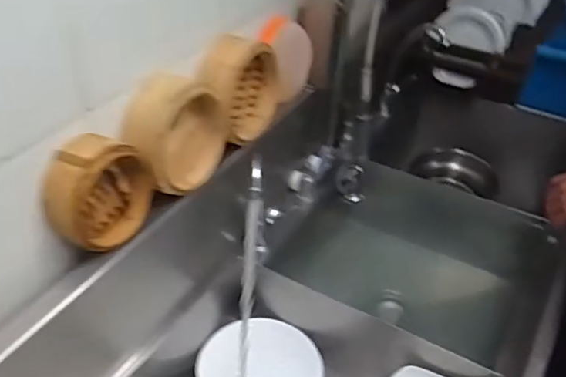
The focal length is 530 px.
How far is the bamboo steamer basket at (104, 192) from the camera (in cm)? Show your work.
Opposite edges: (99, 134), (99, 253)
Physical span ≈ 15.8 cm
Apparent span = 253 - 134 = 119 px
Distance from the camera = focal length · physical span / apparent span = 530 · 15.8 / 119 = 70.4 cm
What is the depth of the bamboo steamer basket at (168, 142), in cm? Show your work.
Opposite edges: (174, 74), (174, 195)
Physical span ≈ 18.0 cm
Apparent span = 195 - 74 = 121 px
Distance from the camera = focal length · physical span / apparent span = 530 · 18.0 / 121 = 78.8 cm
